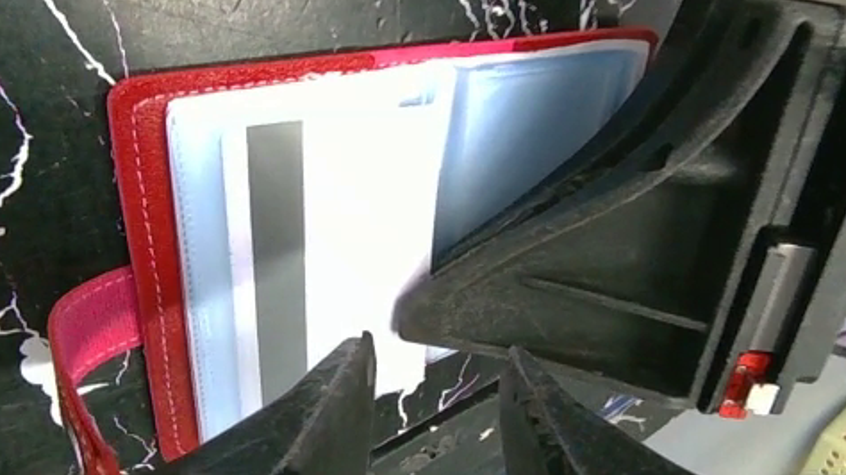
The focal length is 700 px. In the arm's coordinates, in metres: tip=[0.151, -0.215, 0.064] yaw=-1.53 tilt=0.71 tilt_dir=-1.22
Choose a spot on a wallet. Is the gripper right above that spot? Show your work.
Wallet: at (295, 186)
Going straight down, the gripper lands at: (331, 257)
Gap right in the picture ~ -0.006 m
Gap up in the picture ~ 0.021 m
Picture right, in the arm's axes = (cos(yaw), sin(yaw)) = (cos(-1.53), sin(-1.53)) = (0.041, -0.999)
Picture up, in the arm's axes = (-sin(yaw), cos(yaw)) = (0.999, 0.041)
Move = gap right * picture right + gap up * picture up = -0.006 * (0.041, -0.999) + 0.021 * (0.999, 0.041) = (0.021, 0.007) m
Goal = tip + move = (0.151, -0.215) + (0.021, 0.007) = (0.172, -0.208) m
Distance to move = sqrt(0.021**2 + 0.007**2) = 0.022 m
Lined up (within 0.02 m)? 0.022 >= 0.02, so no
